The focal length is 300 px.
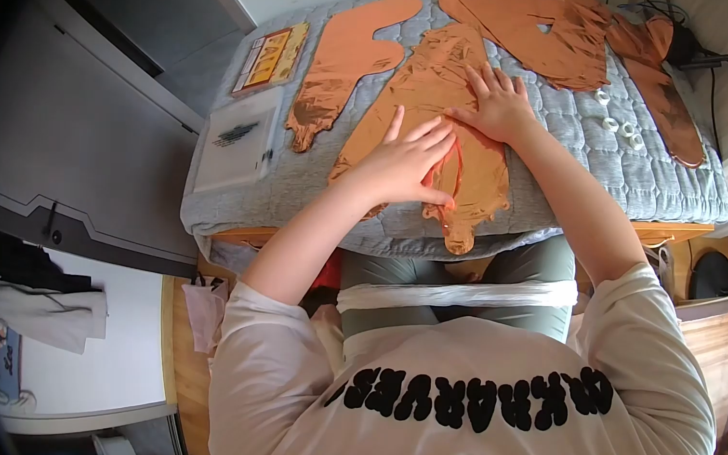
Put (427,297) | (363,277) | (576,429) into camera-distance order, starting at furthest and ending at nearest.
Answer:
(363,277) → (427,297) → (576,429)

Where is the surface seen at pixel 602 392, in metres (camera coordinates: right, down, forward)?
(0.213, 0.155, 0.172)

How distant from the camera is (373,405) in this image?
9.70 inches

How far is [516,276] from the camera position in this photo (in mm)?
561

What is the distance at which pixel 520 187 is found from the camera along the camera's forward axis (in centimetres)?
37.5

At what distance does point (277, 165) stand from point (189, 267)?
1273mm

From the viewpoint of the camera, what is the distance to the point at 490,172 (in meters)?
0.393

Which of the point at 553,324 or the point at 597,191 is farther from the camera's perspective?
the point at 553,324

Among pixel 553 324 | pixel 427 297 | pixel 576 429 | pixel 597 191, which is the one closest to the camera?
pixel 576 429

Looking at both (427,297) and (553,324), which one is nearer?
(553,324)

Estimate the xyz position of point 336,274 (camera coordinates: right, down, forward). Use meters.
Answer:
(-0.065, 0.108, 0.689)

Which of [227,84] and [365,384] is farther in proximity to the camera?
[227,84]

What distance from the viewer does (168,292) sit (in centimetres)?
145.0

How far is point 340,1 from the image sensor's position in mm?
620

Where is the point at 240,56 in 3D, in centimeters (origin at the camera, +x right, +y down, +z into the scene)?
(-35.1, -45.2, 65.0)

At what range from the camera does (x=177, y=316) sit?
141.1cm

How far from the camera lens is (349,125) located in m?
0.485

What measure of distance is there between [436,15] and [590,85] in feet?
1.133

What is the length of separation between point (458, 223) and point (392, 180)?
109mm

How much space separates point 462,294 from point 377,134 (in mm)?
369

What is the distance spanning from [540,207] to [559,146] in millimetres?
93

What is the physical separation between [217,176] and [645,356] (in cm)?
70.6

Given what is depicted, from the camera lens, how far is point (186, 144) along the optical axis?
1.421m
